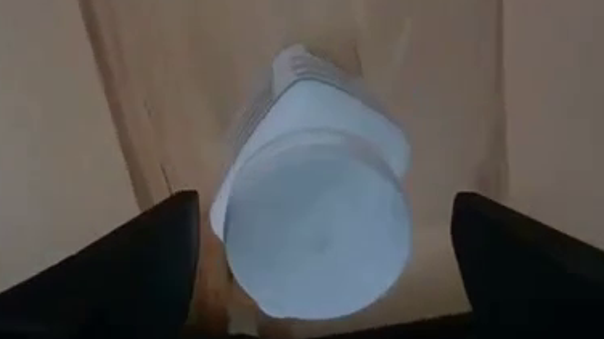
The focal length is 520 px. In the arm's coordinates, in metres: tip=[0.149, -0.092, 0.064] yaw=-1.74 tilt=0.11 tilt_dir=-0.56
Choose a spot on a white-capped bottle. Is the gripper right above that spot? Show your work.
White-capped bottle: pixel (312, 209)
Going straight down, the gripper lands at: (335, 221)
Offset right in the image: about -0.006 m
Offset up in the image: about 0.004 m
Image right, in the arm's axes = (cos(yaw), sin(yaw)) = (cos(-1.74), sin(-1.74)) = (-0.168, -0.986)
Image up, in the arm's axes = (-sin(yaw), cos(yaw)) = (0.986, -0.168)
Move = offset right * image right + offset up * image up = -0.006 * (-0.168, -0.986) + 0.004 * (0.986, -0.168) = (0.005, 0.005) m
New position = tip + move = (0.149, -0.092) + (0.005, 0.005) = (0.154, -0.087) m
Distance to move = sqrt(0.005^2 + 0.005^2) = 0.007 m
Lined up (within 0.02 m)? 0.007 < 0.02, so yes
